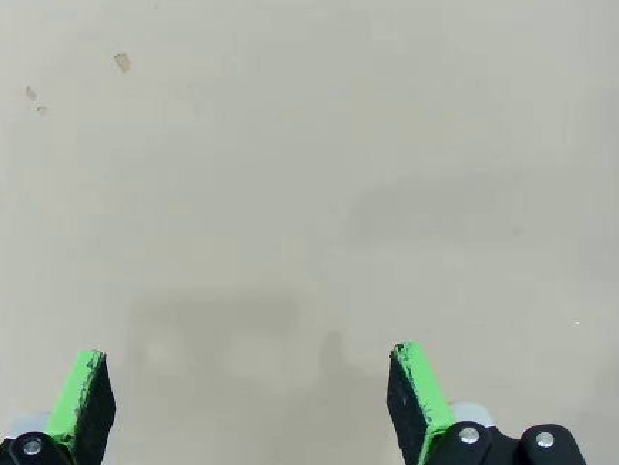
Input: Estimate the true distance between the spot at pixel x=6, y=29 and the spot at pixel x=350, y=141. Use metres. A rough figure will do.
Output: 0.22 metres.
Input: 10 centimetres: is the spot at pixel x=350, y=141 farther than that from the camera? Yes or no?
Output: Yes.
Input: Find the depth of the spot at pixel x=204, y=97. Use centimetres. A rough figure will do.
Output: 26 centimetres.
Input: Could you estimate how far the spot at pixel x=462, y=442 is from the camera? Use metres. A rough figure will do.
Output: 0.09 metres.
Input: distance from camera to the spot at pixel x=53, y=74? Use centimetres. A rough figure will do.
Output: 26 centimetres.
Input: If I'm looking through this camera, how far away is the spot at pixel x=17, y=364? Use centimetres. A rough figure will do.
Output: 25 centimetres.
